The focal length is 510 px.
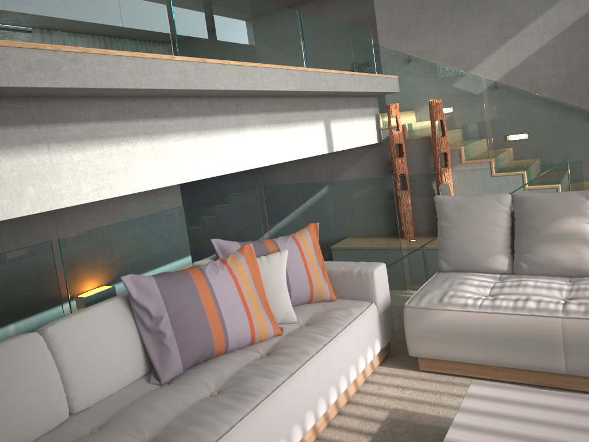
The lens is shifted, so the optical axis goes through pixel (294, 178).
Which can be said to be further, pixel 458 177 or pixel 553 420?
pixel 458 177

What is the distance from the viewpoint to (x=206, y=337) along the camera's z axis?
2361 mm

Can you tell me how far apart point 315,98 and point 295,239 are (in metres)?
2.25

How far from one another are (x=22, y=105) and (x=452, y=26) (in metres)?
6.07

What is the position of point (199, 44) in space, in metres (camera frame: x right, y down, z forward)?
(-0.65, -0.92, 3.49)

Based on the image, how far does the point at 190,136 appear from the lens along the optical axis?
3.47 m

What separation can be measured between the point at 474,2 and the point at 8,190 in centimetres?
638

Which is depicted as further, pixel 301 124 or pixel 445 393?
pixel 301 124

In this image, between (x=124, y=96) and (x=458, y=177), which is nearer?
(x=124, y=96)

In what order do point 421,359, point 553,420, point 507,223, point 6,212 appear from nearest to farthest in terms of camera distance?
1. point 553,420
2. point 6,212
3. point 421,359
4. point 507,223

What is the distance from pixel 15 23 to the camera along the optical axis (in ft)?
7.90

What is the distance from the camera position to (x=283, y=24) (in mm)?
4434

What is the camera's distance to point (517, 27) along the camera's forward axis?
21.9 ft

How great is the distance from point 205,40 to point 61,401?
2411 millimetres

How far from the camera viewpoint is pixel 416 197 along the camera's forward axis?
4129mm

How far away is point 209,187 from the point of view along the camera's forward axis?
7.99m

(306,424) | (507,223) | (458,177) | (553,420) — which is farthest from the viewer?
(458,177)

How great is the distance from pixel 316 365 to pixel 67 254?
1.79m

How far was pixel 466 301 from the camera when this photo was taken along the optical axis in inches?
107

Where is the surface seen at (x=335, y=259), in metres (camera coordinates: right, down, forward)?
(0.37, 0.74, 4.61)

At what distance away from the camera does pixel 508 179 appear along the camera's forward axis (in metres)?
3.74

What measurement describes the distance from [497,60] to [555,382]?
529cm

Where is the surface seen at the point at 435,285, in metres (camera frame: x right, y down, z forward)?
(0.85, 0.64, 3.06)
